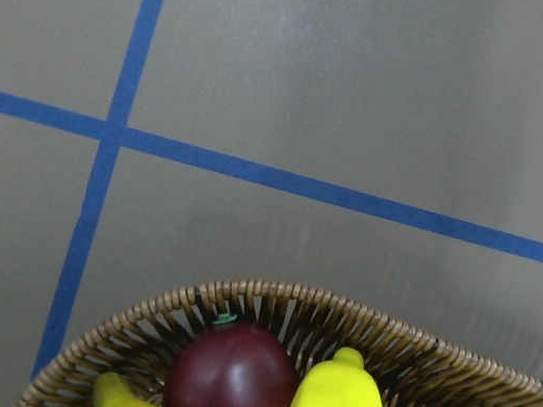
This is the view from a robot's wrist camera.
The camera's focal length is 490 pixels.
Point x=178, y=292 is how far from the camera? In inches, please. 7.9 in
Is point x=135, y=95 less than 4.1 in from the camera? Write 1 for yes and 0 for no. 0
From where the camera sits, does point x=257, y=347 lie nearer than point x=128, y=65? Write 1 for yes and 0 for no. 1
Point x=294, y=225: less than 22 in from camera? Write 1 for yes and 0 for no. 1
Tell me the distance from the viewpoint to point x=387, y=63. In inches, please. 10.0 in
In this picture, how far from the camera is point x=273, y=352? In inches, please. 7.8 in
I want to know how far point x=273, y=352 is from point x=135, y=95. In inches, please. 5.6 in
